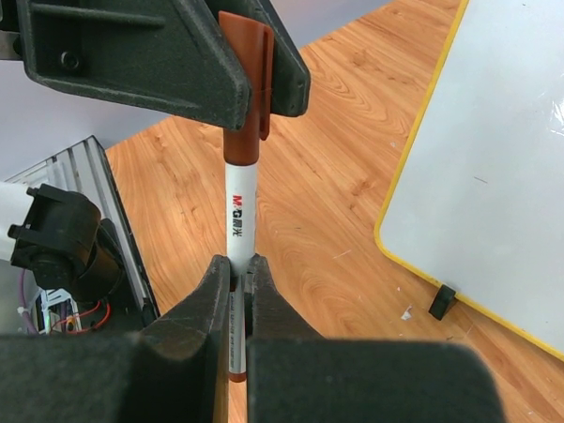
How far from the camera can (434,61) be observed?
2.015 ft

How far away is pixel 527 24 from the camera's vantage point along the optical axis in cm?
29.9

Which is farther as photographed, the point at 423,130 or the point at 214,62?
the point at 423,130

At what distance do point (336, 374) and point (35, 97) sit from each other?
2.318 feet

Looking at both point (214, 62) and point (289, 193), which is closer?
point (214, 62)

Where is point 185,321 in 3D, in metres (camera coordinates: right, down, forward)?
(-0.021, 0.024, 0.085)

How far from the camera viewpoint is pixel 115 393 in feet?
0.105

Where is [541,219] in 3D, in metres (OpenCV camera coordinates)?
(0.199, 0.006, 0.319)

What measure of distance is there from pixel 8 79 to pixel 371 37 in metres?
0.568

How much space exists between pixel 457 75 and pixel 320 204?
0.709ft

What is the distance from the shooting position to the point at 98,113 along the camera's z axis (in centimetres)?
66.4

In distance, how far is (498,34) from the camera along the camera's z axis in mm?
312

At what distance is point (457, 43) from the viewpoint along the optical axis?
33.1 centimetres

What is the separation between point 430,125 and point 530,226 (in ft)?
0.374

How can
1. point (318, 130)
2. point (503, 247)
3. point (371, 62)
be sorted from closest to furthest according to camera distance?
point (503, 247), point (318, 130), point (371, 62)

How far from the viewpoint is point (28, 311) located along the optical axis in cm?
48.9

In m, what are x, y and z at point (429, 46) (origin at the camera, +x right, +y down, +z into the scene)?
(0.228, -0.257, 0.638)

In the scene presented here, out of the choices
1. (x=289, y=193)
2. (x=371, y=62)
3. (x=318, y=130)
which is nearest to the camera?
(x=289, y=193)

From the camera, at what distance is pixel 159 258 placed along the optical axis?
0.502 m

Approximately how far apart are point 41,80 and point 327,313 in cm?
34.8

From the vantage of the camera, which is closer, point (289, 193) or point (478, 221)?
point (478, 221)

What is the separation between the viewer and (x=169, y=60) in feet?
0.369

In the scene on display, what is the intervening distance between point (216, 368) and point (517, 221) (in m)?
0.332
